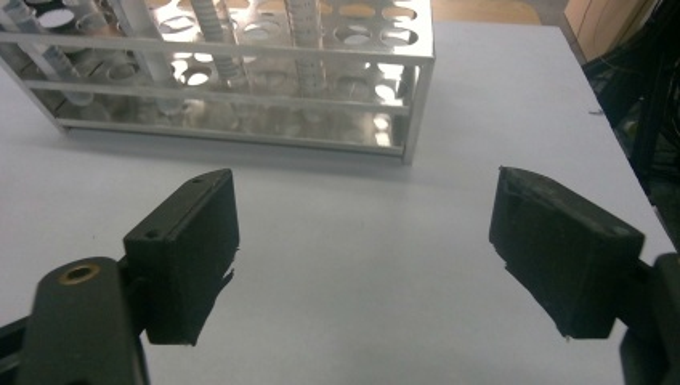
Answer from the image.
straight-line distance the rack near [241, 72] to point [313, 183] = 7.3 centimeters
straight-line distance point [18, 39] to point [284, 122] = 14.5 centimeters
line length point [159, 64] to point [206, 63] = 2.5 centimeters
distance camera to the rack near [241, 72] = 18.9 centimeters
